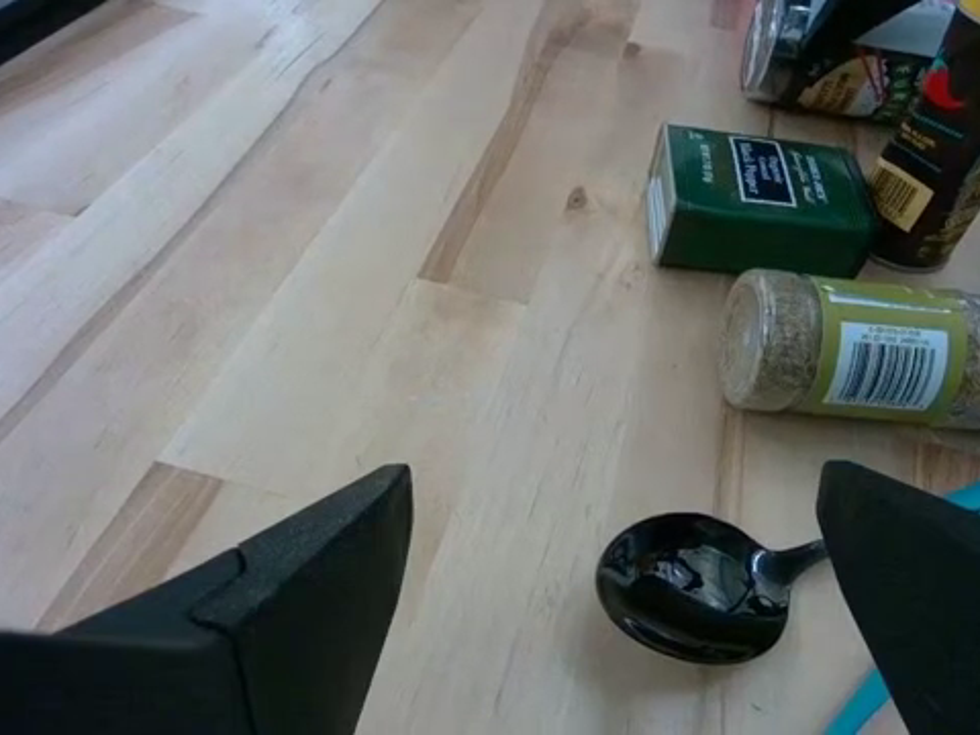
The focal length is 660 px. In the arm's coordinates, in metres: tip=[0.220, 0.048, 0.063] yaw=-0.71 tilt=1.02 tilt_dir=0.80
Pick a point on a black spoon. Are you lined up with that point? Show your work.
Black spoon: at (695, 584)
Where the gripper would land if it went straight down: (568, 637)
Offset right in the picture ≈ 0.028 m
Offset up in the picture ≈ 0.006 m
Picture right, in the arm's axes = (cos(yaw), sin(yaw)) = (cos(-0.71), sin(-0.71)) = (0.758, -0.652)
Picture up, in the arm's axes = (-sin(yaw), cos(yaw)) = (0.652, 0.758)
Move = offset right × picture right + offset up × picture up = 0.028 × (0.758, -0.652) + 0.006 × (0.652, 0.758) = (0.025, -0.014) m
New position = tip + move = (0.220, 0.048) + (0.025, -0.014) = (0.245, 0.034) m
Length of the move = √(0.025² + (-0.014)²) = 0.029 m
Lined up (within 0.02 m)? 0.029 ≥ 0.02, so no
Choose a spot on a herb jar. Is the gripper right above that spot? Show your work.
Herb jar: at (899, 354)
Where the gripper would land if it went straight down: (568, 637)
Offset right in the picture ≈ 0.095 m
Offset up in the picture ≈ 0.072 m
Picture right, in the arm's axes = (cos(yaw), sin(yaw)) = (cos(-0.71), sin(-0.71)) = (0.758, -0.652)
Picture up, in the arm's axes = (-sin(yaw), cos(yaw)) = (0.652, 0.758)
Move = offset right × picture right + offset up × picture up = 0.095 × (0.758, -0.652) + 0.072 × (0.652, 0.758) = (0.119, -0.007) m
New position = tip + move = (0.220, 0.048) + (0.119, -0.007) = (0.339, 0.041) m
Length of the move = √(0.119² + (-0.007)²) = 0.119 m
Lined up (within 0.02 m)? 0.119 ≥ 0.02, so no
